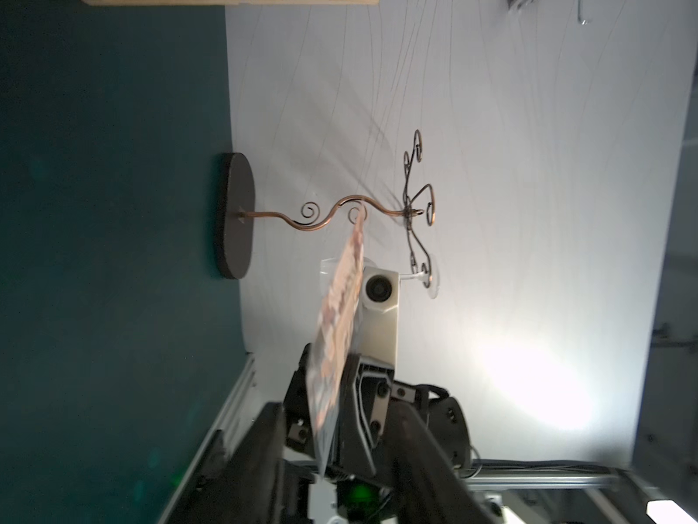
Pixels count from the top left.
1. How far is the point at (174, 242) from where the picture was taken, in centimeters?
34.5 cm
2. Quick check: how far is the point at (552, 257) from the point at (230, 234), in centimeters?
68.1 cm
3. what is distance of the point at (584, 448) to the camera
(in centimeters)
76.5 cm
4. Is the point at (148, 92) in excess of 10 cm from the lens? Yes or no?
yes
